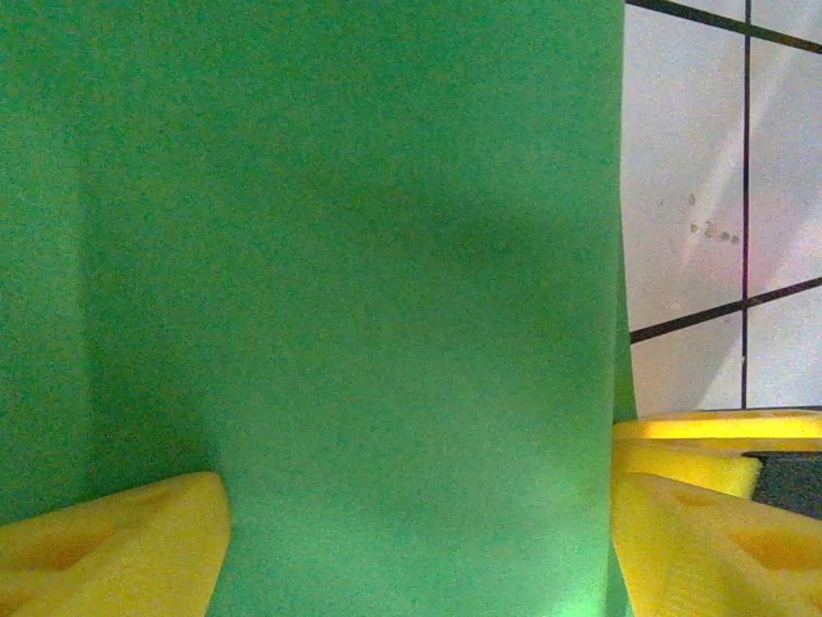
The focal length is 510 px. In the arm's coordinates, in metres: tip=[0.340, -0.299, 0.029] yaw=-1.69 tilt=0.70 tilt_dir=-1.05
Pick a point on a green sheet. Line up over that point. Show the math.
Green sheet: pixel (310, 241)
Going straight down, the gripper lands at: (386, 477)
Error right in the picture ≈ -0.016 m
Error up in the picture ≈ 0.046 m
Picture right, in the arm's axes = (cos(yaw), sin(yaw)) = (cos(-1.69), sin(-1.69)) = (-0.119, -0.993)
Picture up, in the arm's axes = (-sin(yaw), cos(yaw)) = (0.993, -0.119)
Move = error right · picture right + error up · picture up = -0.016 · (-0.119, -0.993) + 0.046 · (0.993, -0.119) = (0.048, 0.010) m
New position = tip + move = (0.340, -0.299) + (0.048, 0.010) = (0.388, -0.289) m
Distance to move = √(0.048² + 0.010²) = 0.049 m
Already lined up (within 0.02 m)? 0.049 ≥ 0.02, so no
